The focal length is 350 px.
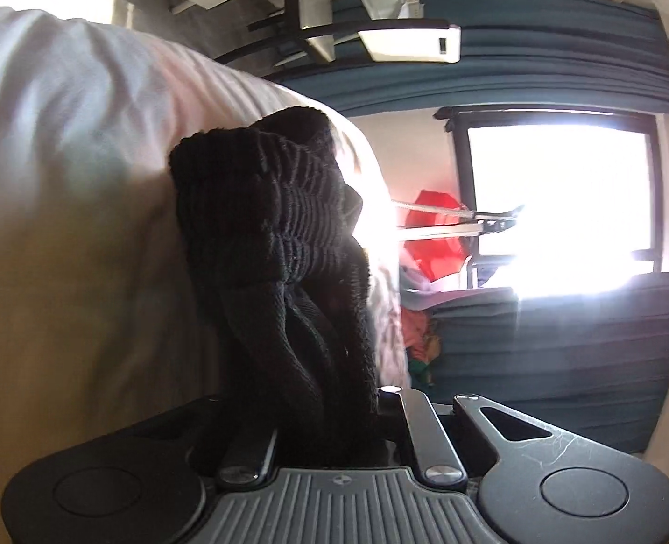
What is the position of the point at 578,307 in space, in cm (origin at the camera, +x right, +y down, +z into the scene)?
(144.0, 19.1, 170.0)

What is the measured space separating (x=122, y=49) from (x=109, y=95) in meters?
0.05

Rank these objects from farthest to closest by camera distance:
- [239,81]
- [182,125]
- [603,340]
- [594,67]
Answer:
[603,340]
[594,67]
[239,81]
[182,125]

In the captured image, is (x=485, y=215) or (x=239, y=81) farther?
(x=485, y=215)

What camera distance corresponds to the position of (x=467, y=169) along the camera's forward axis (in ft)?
6.14

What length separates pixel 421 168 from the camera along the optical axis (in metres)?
1.89

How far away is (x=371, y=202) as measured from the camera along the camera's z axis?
0.72m

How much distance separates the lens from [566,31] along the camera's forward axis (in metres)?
1.34

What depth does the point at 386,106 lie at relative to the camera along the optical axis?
69.88 inches

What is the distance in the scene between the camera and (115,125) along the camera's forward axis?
182 millimetres

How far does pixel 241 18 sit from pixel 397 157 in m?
1.20

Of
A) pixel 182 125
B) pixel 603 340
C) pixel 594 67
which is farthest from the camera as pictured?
pixel 603 340

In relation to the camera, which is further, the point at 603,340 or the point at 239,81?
the point at 603,340

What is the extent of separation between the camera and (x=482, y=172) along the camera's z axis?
6.344ft

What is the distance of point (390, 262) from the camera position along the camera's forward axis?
847mm

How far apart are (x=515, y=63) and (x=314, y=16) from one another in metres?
1.12

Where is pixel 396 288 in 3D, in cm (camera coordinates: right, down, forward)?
(15.9, 4.3, 89.9)

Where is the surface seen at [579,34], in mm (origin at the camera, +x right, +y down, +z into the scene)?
(1432, -1445, 1313)

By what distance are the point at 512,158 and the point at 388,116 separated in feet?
2.61

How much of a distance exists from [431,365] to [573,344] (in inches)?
37.15

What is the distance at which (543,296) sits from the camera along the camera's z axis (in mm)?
1660

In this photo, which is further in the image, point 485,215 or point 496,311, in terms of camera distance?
point 496,311

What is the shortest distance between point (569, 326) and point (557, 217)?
0.68 metres
